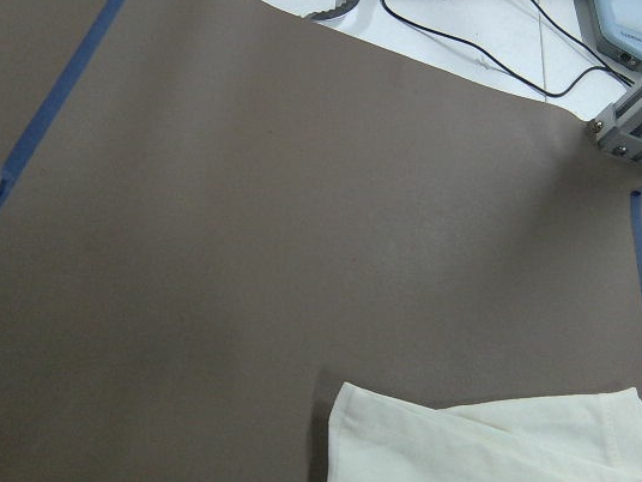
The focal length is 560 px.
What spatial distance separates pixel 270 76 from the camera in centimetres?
37.2

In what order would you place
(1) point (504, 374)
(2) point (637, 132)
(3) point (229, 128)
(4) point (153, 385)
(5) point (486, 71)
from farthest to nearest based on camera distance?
(5) point (486, 71) → (2) point (637, 132) → (3) point (229, 128) → (1) point (504, 374) → (4) point (153, 385)

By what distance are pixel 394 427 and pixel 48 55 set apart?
28.6 cm

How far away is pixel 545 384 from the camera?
0.316 m

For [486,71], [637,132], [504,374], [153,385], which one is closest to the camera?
[153,385]

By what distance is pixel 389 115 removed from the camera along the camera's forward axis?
386 mm

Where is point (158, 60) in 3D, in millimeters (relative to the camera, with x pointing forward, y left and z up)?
(351, 102, 113)

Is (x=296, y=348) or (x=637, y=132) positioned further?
(x=637, y=132)

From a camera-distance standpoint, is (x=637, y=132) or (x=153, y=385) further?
(x=637, y=132)

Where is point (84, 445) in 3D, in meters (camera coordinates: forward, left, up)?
(0.240, 0.100, -0.086)

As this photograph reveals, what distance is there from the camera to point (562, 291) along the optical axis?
35.3 cm

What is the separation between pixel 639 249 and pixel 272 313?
274 millimetres

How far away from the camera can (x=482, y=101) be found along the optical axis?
1.381 ft

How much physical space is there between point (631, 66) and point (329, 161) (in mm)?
550

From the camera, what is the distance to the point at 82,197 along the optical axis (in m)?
0.293

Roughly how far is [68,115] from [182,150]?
6.4cm

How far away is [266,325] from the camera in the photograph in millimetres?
287

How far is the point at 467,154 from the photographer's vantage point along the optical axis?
390mm

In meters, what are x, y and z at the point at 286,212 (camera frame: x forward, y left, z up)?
(0.324, 0.020, 0.016)

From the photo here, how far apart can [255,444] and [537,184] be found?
0.265 metres

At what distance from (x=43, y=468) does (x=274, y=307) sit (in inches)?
4.82

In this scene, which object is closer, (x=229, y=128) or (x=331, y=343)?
(x=331, y=343)

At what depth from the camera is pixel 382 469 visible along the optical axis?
0.267 meters
